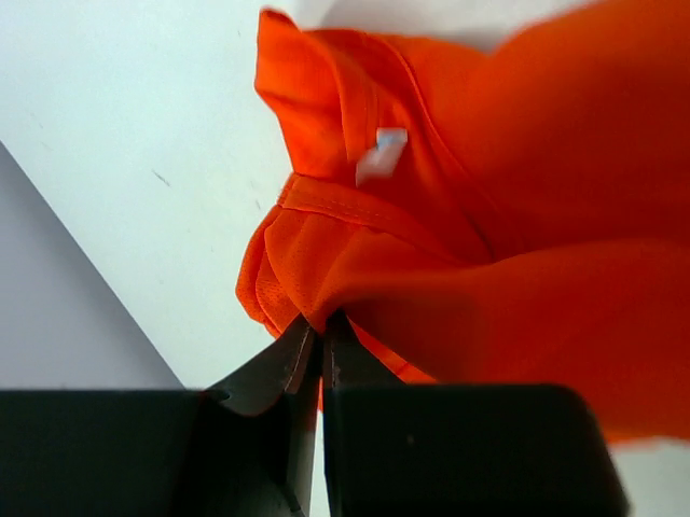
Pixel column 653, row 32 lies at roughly 11.8 cm from the camera.
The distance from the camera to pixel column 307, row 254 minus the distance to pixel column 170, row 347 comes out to -27.4 cm.
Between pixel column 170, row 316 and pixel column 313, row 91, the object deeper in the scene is pixel column 170, row 316.
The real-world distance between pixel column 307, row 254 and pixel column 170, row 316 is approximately 28.7 cm.
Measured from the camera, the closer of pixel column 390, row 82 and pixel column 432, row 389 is pixel column 432, row 389.
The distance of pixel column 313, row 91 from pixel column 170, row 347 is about 34.2 cm.
